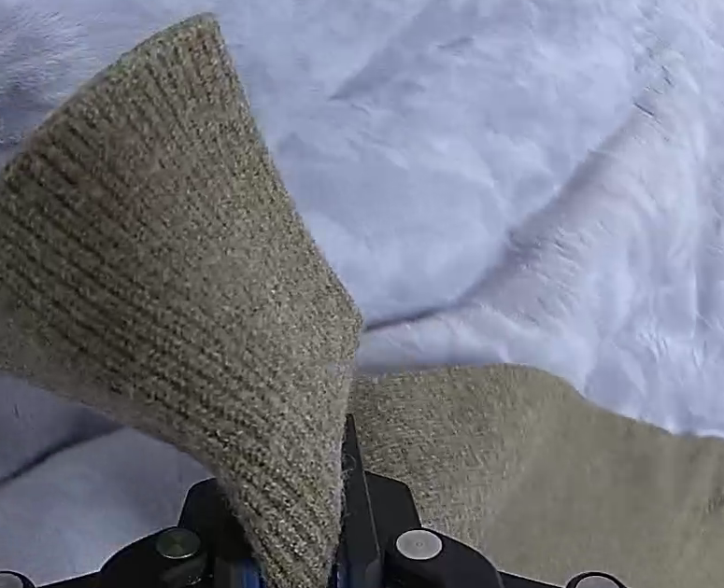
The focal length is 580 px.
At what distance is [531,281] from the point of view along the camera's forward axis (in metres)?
0.272

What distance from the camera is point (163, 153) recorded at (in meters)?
0.074

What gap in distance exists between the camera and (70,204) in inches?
2.58

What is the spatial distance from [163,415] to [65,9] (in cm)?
12.2

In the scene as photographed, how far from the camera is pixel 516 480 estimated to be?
0.765ft

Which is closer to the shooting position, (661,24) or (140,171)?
(140,171)

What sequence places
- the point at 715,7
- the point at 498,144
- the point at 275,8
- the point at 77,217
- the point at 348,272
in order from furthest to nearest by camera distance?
the point at 715,7, the point at 498,144, the point at 348,272, the point at 275,8, the point at 77,217

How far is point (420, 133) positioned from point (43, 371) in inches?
9.60

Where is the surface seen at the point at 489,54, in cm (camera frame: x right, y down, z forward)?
(7.7, -13.9, 31.4)

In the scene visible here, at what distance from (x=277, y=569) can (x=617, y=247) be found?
0.274m

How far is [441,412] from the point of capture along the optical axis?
8.33 inches

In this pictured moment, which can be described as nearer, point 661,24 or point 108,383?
point 108,383

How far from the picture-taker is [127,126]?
0.224 ft

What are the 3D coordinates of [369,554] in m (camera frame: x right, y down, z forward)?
(0.002, 0.038, 0.078)

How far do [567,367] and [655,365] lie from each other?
109 mm

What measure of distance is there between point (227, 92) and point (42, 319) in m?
0.043

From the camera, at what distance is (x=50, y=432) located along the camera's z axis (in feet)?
0.595

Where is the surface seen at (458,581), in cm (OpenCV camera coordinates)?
(1.3, 3.8, 6.9)

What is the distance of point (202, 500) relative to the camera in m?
0.087

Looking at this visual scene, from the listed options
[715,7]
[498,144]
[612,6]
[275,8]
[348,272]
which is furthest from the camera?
[715,7]

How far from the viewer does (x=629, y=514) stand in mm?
298

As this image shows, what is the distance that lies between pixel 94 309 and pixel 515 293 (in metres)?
0.226

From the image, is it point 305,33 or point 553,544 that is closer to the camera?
point 305,33
